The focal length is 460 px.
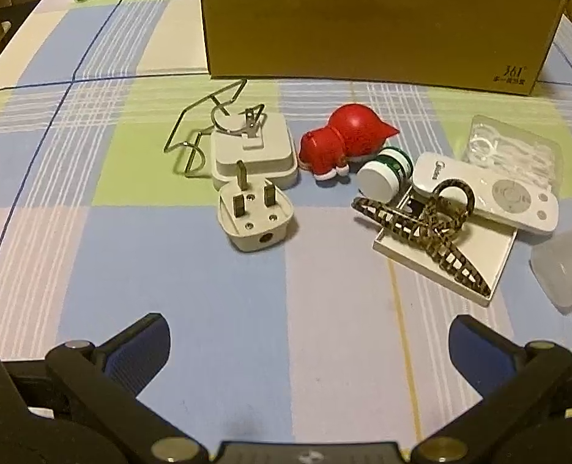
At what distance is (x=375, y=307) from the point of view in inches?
11.10

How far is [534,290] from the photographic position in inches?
11.25

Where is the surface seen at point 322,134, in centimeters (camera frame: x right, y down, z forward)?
(2.6, -7.1, 32.6)

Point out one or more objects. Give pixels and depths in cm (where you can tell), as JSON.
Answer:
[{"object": "small green-and-white bottle", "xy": [383, 177], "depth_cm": 30.9}, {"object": "open cardboard box", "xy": [371, 21], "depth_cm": 36.4}, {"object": "white plug", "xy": [255, 217], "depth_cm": 29.9}, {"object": "red figurine", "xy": [344, 140], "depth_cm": 32.9}, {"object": "white flat box", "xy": [481, 257], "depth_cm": 30.1}, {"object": "bent wire", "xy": [193, 141]}]

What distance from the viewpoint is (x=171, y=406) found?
0.243m

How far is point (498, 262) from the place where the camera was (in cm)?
29.6

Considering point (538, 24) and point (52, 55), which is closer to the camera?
point (538, 24)

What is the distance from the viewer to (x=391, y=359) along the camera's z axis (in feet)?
0.854

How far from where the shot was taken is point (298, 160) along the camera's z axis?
353 millimetres

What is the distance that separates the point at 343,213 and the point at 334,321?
8.6 centimetres

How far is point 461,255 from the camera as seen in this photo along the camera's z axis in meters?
0.278

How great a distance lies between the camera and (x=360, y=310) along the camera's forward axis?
0.920 ft

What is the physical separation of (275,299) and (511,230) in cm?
18.2

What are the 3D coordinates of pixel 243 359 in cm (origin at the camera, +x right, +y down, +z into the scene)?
(-2.6, 7.5, 26.1)

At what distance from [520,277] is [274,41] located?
0.286 m

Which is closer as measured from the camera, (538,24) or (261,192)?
(261,192)

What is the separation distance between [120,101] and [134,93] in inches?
0.65

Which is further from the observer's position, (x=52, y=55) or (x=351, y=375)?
(x=52, y=55)
